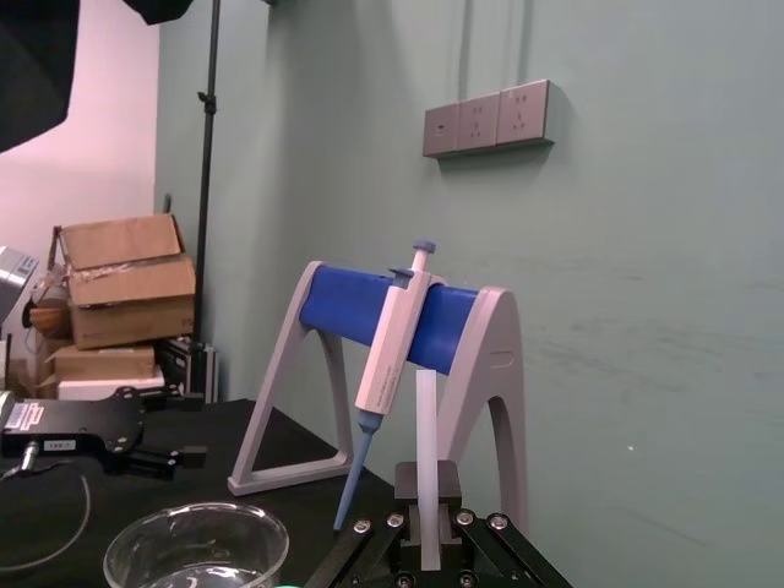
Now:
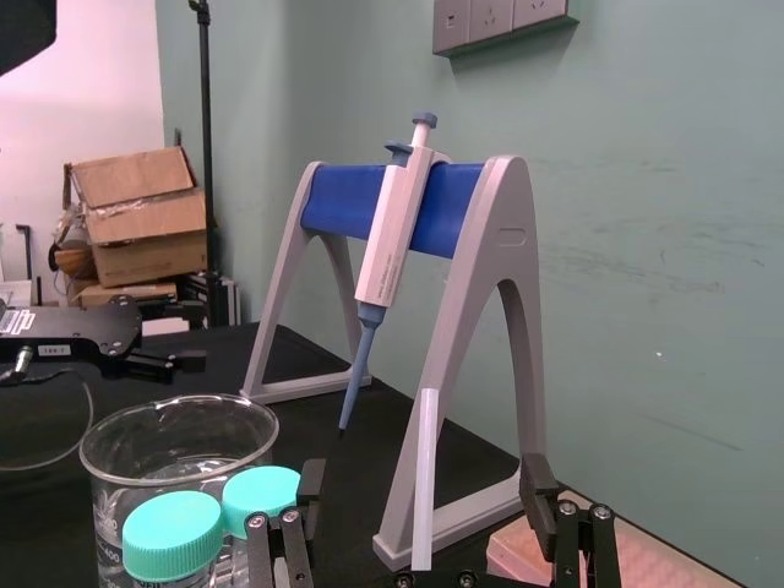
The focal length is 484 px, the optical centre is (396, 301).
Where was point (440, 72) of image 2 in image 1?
[429, 171]
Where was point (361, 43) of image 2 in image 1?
[356, 137]
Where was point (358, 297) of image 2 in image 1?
[357, 403]
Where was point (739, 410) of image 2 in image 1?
[707, 508]
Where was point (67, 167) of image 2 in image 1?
[57, 229]
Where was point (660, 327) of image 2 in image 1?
[632, 423]
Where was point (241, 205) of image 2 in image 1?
[228, 273]
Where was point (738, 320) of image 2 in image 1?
[702, 420]
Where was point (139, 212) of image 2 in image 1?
[124, 275]
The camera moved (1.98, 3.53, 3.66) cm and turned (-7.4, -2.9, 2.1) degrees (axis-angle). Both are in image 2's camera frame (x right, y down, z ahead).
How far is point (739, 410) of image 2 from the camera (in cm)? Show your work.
Match in image 1: (707, 508)
Lens distortion: small
With the camera's turn undone = (707, 508) rotated by (7.4, 2.9, -2.1) degrees = (734, 432)
Disparity in y = 432 − 410 = 22 px
Pixels from centre = 432 − 301 = 131 px
Depth = (focal length × move down − pixels from centre × move ahead) / disparity = (484 × 3.53 − 131 × 3.66) / 22 = (1708.52 − 479.46) / 22 = 1229.06 / 22 = 55.9 cm
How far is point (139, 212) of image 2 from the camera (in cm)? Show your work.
Match in image 1: (124, 275)
Lens distortion: small
With the camera's turn undone = (124, 275) rotated by (7.4, 2.9, -2.1) degrees = (150, 223)
Disparity in x = 150 − 139 = 11 px
Pixels from centre = 150 − 396 = -246 px
Depth = (focal length × move right − pixels from centre × move ahead) / disparity = (484 × 1.98 − (-246) × 3.66) / 11 = (958.32 − (-900.36)) / 11 = 1858.68 / 11 = 169.0 cm
